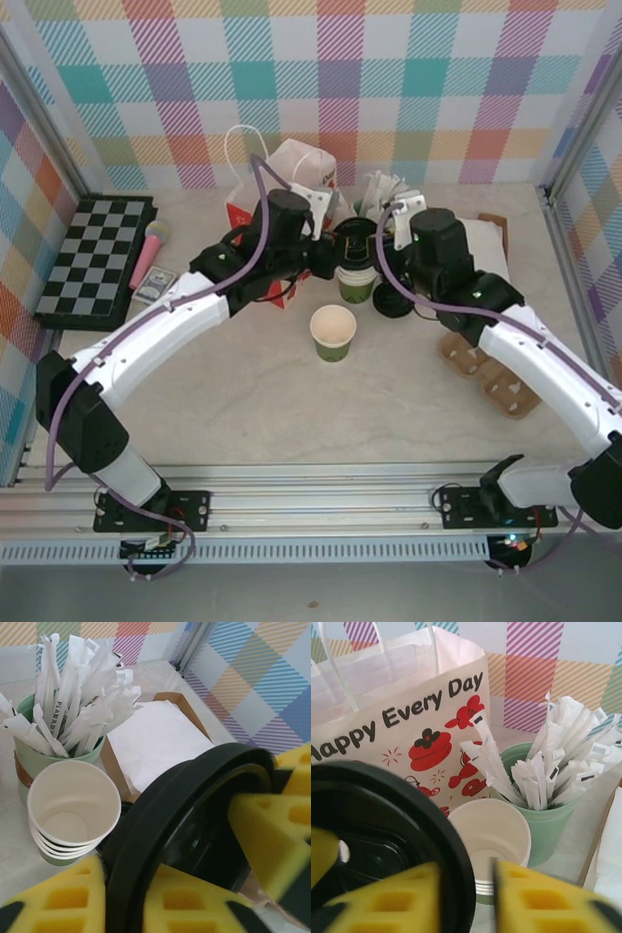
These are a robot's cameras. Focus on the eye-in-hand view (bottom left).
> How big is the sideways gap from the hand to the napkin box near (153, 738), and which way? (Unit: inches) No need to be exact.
Right: 2 in
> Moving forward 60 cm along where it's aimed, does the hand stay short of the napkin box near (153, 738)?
No
